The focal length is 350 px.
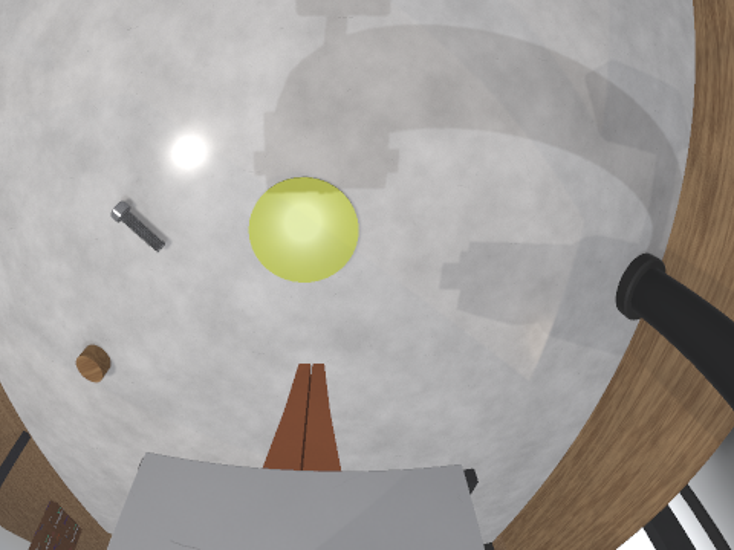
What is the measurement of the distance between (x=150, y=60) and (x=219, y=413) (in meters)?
0.376

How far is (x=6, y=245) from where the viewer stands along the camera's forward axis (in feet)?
0.791

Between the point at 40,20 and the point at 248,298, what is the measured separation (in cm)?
36.3

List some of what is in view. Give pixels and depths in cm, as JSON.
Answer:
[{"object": "cylinder", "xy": [94, 362], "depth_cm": 29.0}, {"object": "bolt", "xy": [136, 223], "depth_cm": 25.2}, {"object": "coaster", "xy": [303, 229], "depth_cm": 28.5}]

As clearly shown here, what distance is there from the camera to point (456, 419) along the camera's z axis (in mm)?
417

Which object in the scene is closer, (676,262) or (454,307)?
(454,307)

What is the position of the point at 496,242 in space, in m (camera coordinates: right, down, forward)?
(0.124, -0.031, 0.318)

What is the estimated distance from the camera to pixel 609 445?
0.455 metres

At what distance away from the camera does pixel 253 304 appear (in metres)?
0.312

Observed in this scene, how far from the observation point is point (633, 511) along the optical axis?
1.163 ft

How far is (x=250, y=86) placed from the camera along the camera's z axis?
234mm

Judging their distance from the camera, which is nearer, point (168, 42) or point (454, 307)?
point (168, 42)

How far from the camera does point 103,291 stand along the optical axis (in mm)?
284

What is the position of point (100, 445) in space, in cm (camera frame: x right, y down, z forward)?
(-40.3, 26.4, 37.8)

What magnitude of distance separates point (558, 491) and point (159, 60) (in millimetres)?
905

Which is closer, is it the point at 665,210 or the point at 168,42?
the point at 168,42

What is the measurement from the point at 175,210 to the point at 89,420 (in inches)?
14.25

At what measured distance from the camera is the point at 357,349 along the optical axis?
34.8 cm
